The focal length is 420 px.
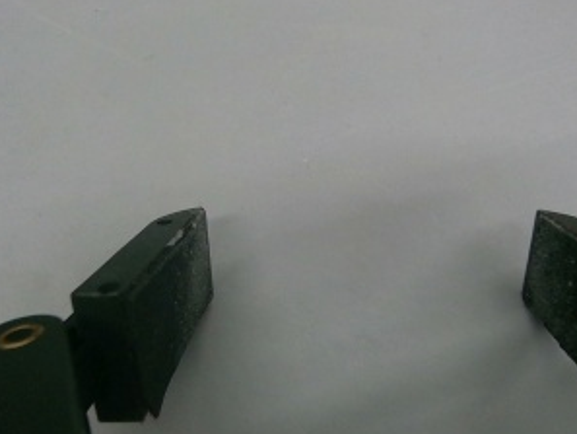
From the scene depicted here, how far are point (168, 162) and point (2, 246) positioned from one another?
5.0 centimetres

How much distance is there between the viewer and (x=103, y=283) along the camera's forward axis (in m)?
0.068

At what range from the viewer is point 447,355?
0.100 metres

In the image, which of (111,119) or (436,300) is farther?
(111,119)

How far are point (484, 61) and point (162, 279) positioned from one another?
0.128 metres

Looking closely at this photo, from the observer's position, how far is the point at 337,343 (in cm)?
10.4

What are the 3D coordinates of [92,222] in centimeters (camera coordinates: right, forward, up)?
(-5.6, 12.5, -0.2)

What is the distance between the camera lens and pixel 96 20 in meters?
0.164

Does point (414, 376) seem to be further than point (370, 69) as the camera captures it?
No

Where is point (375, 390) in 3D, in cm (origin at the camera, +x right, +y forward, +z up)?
(2.1, 9.8, -4.1)

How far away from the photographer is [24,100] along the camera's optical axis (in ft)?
0.487

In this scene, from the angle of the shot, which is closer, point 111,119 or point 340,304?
point 340,304

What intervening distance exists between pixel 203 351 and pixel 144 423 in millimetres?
20

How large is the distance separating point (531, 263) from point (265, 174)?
7.5 centimetres

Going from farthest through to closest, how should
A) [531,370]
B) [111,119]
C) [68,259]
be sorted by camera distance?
[111,119] → [68,259] → [531,370]

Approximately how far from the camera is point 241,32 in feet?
0.508

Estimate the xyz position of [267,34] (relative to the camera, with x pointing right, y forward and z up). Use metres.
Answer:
(-0.008, 0.153, 0.066)

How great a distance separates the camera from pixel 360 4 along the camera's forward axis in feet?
0.515

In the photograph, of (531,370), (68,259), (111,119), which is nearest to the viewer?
(531,370)

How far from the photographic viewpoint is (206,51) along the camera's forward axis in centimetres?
15.2

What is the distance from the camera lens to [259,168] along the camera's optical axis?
12.8 centimetres

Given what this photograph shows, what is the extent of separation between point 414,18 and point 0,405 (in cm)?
15.9

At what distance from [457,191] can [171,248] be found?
0.266ft
